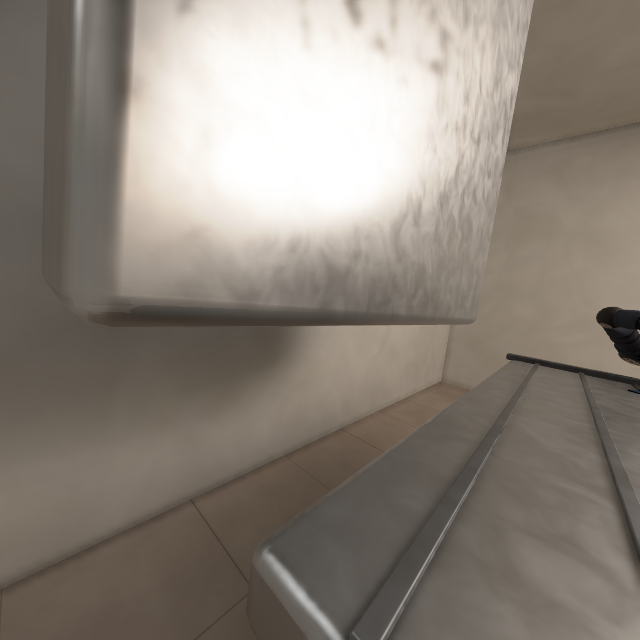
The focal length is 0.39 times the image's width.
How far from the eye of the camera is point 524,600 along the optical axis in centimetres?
19.1

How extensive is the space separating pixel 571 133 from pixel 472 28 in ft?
10.067

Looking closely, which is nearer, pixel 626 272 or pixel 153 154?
pixel 153 154

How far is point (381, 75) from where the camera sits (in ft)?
1.208

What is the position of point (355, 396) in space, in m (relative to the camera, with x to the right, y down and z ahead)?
(0.254, 0.548, 1.922)

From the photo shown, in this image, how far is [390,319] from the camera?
50.5cm

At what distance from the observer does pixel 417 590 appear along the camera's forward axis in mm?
189

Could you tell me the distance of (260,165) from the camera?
256mm

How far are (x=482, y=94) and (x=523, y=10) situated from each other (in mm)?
459

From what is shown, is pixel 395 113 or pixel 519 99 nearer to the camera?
pixel 395 113

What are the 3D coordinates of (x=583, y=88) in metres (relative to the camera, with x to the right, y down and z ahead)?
(2.000, -1.758, 2.038)

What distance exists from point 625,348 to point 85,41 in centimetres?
190.7

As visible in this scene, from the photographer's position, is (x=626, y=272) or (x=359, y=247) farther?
(x=626, y=272)

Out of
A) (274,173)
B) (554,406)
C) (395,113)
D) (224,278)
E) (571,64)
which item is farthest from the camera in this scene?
(571,64)

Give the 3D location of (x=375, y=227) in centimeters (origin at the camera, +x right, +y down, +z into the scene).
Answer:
(8.6, -14.3, 41.5)

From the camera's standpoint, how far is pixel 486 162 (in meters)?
0.780

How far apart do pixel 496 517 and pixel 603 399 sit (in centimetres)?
79.6

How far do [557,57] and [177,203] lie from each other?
290.7cm

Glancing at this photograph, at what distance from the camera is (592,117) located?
2.309 m

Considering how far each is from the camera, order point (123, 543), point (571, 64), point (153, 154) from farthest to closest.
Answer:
point (571, 64), point (123, 543), point (153, 154)

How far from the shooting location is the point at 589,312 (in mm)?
2487

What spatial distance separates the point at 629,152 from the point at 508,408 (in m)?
3.328

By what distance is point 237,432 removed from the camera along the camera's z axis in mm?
1220
